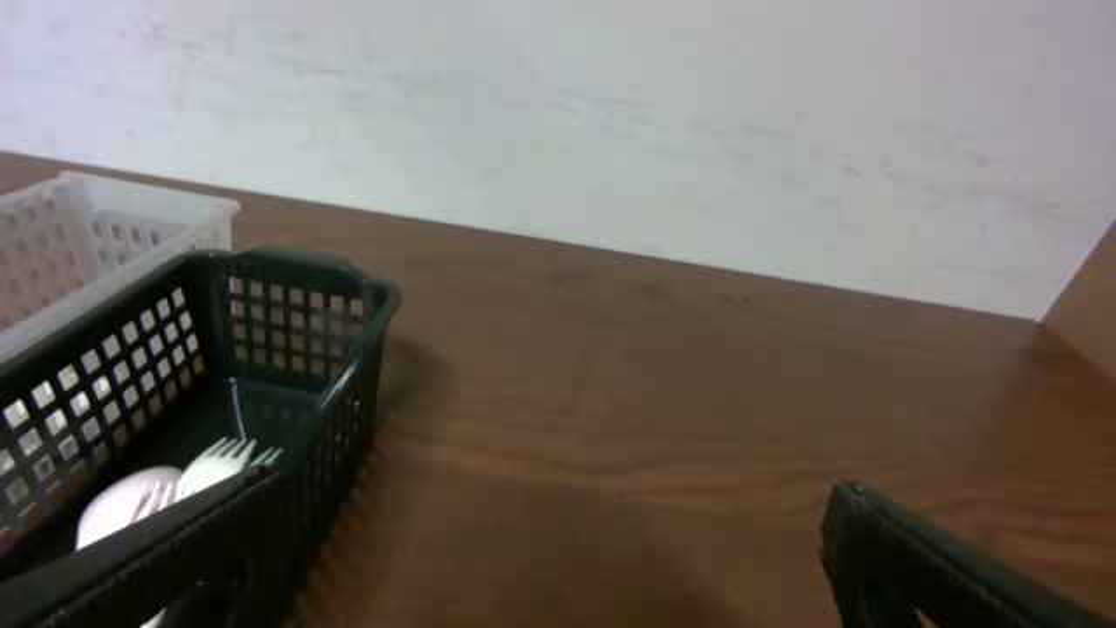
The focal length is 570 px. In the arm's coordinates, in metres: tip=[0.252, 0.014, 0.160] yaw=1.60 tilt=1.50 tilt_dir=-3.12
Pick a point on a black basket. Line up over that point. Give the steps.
Black basket: pixel (231, 349)
Going straight down, the gripper lands: below the image
Offset right in the image ≈ -0.184 m
Offset up in the image ≈ 0.220 m
Image right, in the arm's axes = (cos(yaw), sin(yaw)) = (cos(1.60), sin(1.60)) = (-0.029, 1.000)
Image up, in the arm's axes = (-sin(yaw), cos(yaw)) = (-1.000, -0.029)
Move = offset right * image right + offset up * image up = -0.184 * (-0.029, 1.000) + 0.220 * (-1.000, -0.029) = (-0.215, -0.190) m
Target = tip + move = (0.252, 0.014) + (-0.215, -0.190) = (0.037, -0.176) m
Distance to move = sqrt((-0.215)^2 + (-0.190)^2) = 0.287 m
Lined up to begin with (within 0.02 m)? 0.287 >= 0.02, so no
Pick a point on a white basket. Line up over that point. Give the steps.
White basket: pixel (91, 227)
Going straight down, the gripper lands: below the image
Offset right in the image ≈ -0.298 m
Offset up in the image ≈ 0.283 m
Image right, in the arm's axes = (cos(yaw), sin(yaw)) = (cos(1.60), sin(1.60)) = (-0.029, 1.000)
Image up, in the arm's axes = (-sin(yaw), cos(yaw)) = (-1.000, -0.029)
Move = offset right * image right + offset up * image up = -0.298 * (-0.029, 1.000) + 0.283 * (-1.000, -0.029) = (-0.274, -0.306) m
Target = tip + move = (0.252, 0.014) + (-0.274, -0.306) = (-0.022, -0.292) m
Distance to move = sqrt((-0.274)^2 + (-0.306)^2) = 0.411 m
Lined up to begin with (within 0.02 m)? 0.411 >= 0.02, so no
